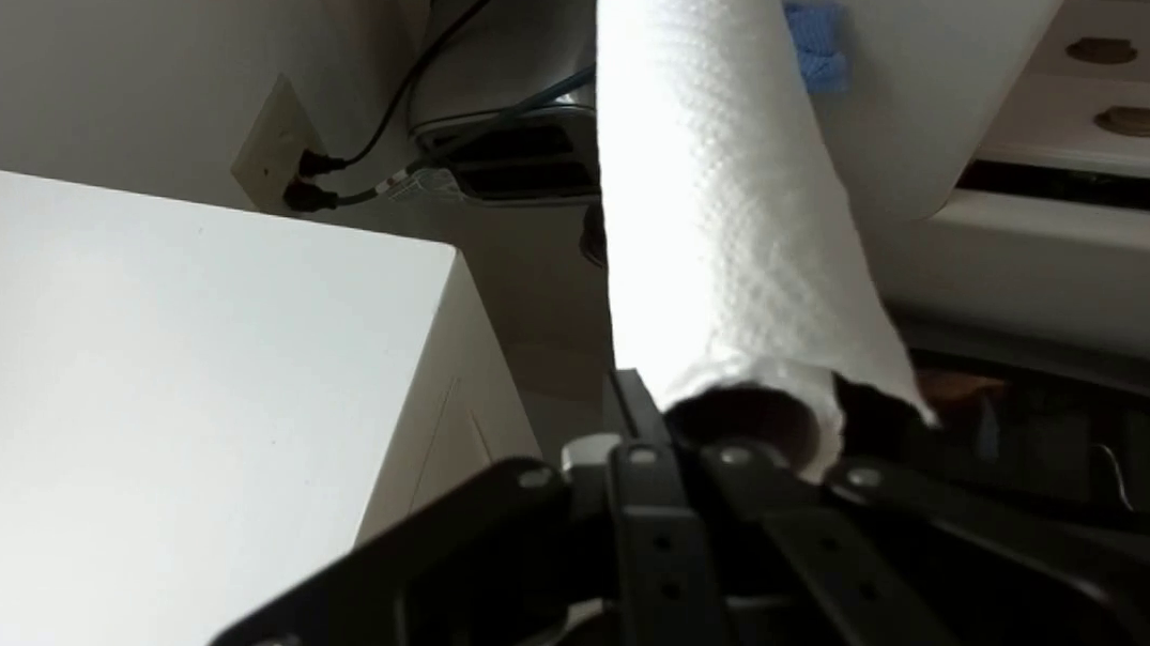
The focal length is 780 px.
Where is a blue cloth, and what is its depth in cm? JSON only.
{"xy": [811, 17], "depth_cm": 69.9}
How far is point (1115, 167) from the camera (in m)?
0.89
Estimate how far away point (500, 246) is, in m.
1.21
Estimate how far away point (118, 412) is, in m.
0.29
